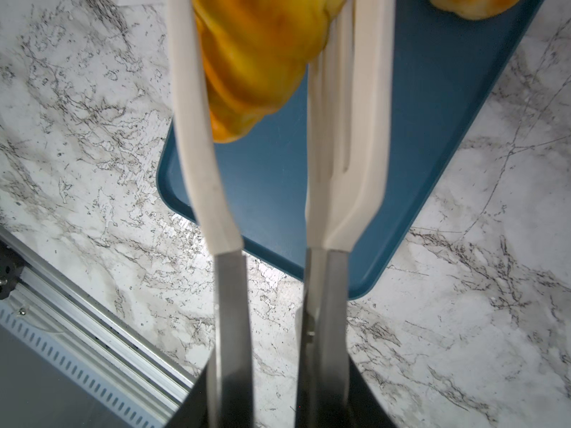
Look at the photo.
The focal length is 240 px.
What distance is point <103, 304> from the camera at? 32.8 cm
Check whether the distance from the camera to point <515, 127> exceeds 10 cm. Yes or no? yes
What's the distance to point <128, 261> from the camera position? 31.0 cm
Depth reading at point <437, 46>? 21.5 cm
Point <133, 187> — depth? 28.9 cm
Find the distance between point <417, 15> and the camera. 21.2 cm
